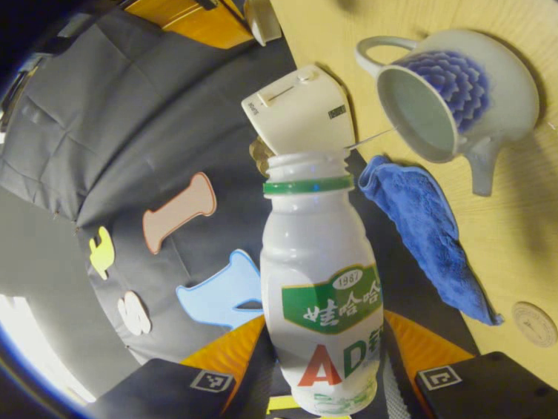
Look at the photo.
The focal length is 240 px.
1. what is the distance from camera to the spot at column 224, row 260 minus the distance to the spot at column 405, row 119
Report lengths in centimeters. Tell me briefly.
50.8 cm more distance.
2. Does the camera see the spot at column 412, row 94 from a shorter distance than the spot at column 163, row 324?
yes
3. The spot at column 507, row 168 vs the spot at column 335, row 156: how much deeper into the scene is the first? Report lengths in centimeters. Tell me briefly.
2.6 cm farther.
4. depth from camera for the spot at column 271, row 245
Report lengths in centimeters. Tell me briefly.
Looks like 9.7 cm.
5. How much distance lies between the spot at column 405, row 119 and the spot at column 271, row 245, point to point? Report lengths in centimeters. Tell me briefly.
Roughly 10.6 cm in a straight line.
